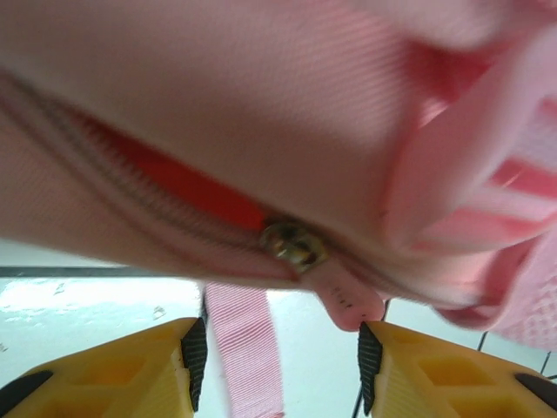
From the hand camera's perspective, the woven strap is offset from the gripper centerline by 2in down.
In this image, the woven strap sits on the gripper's left.
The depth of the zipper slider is 4in.
